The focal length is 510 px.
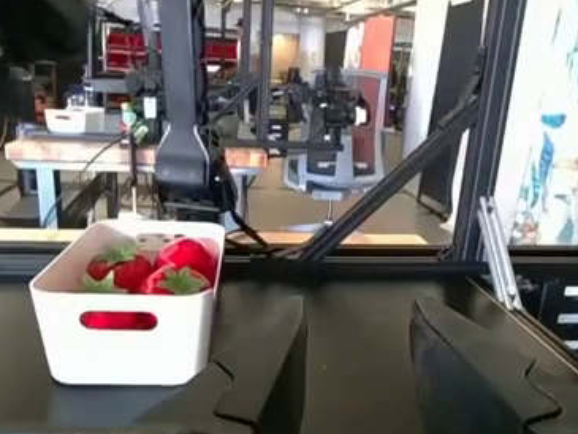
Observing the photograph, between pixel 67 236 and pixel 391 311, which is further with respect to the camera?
pixel 67 236

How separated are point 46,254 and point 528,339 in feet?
1.832

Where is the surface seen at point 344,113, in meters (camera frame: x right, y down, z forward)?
(0.182, -0.336, 1.670)

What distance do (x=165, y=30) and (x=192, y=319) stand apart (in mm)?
321

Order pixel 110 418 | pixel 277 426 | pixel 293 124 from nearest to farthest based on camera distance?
pixel 277 426, pixel 110 418, pixel 293 124

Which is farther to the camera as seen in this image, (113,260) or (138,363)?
(113,260)

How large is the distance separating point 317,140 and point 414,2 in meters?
2.668

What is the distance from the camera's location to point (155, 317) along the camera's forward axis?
39.6 centimetres

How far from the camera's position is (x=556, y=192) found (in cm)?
287.8

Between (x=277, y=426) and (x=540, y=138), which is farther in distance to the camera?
(x=540, y=138)

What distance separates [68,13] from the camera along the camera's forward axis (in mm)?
343

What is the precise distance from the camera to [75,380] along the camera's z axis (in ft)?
1.325

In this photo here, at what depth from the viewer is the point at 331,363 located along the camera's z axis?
1.476ft

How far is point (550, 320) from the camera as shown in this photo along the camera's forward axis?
0.697 metres

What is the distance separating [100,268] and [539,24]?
3206 millimetres

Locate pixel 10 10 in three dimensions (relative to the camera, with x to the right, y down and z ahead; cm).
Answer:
(-16.4, -12.2, 31.4)

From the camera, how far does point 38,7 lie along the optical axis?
0.324 m

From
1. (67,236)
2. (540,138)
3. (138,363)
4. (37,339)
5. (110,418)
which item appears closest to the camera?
(110,418)

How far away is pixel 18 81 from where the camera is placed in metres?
0.331

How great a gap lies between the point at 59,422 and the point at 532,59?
10.848 feet

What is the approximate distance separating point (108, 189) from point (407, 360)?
2518 millimetres

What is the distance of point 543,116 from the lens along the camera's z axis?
295.1 cm

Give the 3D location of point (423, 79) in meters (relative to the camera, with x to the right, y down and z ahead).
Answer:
(1.093, -1.106, 4.124)
